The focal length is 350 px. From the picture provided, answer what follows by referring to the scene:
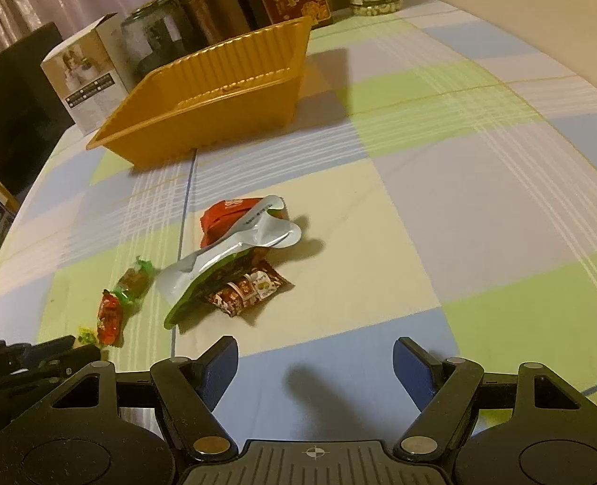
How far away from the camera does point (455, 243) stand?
210 millimetres

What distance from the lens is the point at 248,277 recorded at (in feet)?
0.74

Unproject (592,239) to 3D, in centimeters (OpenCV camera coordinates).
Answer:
(19.4, -0.4, 17.5)

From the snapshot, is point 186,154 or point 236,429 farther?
point 186,154

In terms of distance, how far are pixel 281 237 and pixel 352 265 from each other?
0.05 m

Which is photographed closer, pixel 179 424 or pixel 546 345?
pixel 179 424

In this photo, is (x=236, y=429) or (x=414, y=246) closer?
(x=236, y=429)

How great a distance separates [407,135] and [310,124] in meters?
0.10

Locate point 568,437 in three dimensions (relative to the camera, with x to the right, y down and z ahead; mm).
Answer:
(52, 38, 46)

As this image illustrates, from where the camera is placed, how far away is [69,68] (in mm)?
480

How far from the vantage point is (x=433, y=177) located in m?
0.25

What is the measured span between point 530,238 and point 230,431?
219 millimetres

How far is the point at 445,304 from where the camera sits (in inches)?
7.36

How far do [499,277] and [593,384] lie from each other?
0.285 feet

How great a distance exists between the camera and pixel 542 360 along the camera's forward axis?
0.15 metres

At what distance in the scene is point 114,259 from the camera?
12.26 inches

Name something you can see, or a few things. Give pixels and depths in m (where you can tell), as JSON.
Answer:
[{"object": "black chair", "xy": [8, 107]}, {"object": "wall", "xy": [575, 2]}, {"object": "brown canister", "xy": [211, 0], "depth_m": 0.487}, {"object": "pouch", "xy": [226, 258], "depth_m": 0.227}]

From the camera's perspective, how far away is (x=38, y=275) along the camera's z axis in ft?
1.13
